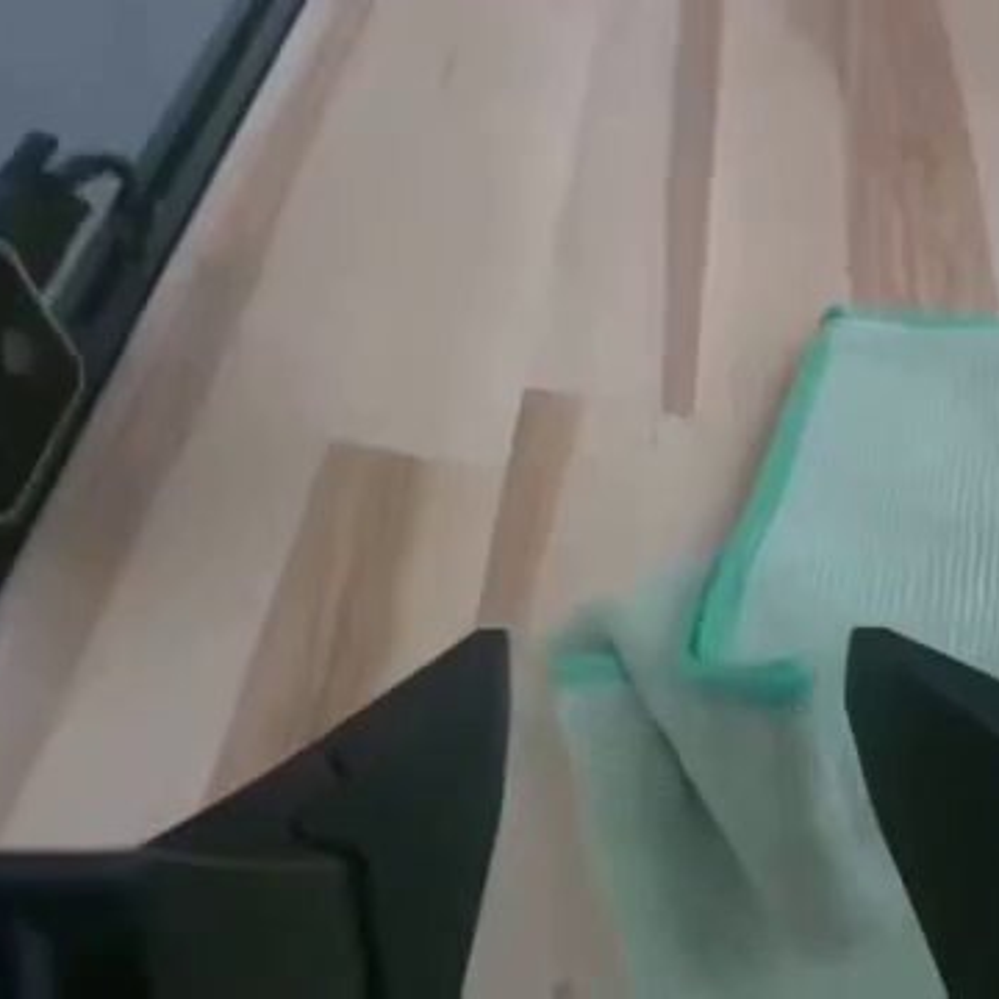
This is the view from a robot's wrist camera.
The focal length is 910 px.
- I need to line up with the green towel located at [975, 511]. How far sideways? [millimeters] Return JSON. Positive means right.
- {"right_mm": 71}
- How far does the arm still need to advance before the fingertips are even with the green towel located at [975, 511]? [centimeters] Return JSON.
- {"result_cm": 8.5}
